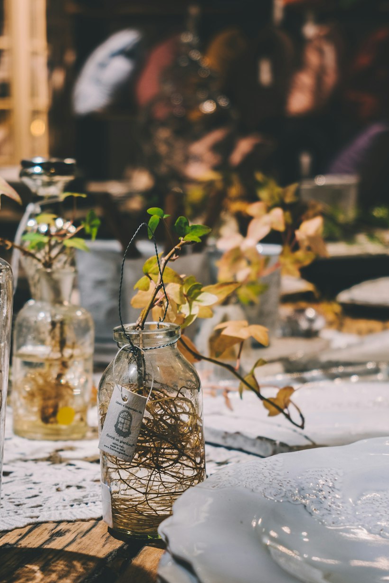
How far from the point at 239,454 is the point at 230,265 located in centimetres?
32

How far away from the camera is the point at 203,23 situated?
144 inches

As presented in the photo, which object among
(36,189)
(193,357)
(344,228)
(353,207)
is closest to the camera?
(193,357)

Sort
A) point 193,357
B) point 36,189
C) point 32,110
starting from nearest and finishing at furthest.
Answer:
point 193,357 < point 36,189 < point 32,110

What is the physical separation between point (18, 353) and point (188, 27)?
110 inches

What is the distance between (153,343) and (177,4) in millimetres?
3191

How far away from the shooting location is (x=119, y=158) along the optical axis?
3917 mm

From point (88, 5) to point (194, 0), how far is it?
54 centimetres

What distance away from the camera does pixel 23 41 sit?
407cm

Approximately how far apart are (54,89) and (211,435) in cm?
313

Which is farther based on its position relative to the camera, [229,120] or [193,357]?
[229,120]

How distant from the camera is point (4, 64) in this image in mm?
4149

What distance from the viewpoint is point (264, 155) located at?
10.0ft

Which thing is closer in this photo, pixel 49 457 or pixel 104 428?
pixel 104 428

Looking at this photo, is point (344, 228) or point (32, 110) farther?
point (32, 110)

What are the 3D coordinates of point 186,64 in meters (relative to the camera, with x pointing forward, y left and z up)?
(3.22, 0.03, 0.99)

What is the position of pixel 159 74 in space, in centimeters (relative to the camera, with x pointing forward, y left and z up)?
(327, 16, 96)

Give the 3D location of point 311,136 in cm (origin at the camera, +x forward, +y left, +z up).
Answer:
(368, -58, 78)

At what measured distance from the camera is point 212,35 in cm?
362

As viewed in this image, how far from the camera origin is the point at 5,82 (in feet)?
13.6

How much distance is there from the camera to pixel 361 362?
1.05 metres

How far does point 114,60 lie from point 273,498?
309 centimetres

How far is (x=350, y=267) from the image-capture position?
2076mm
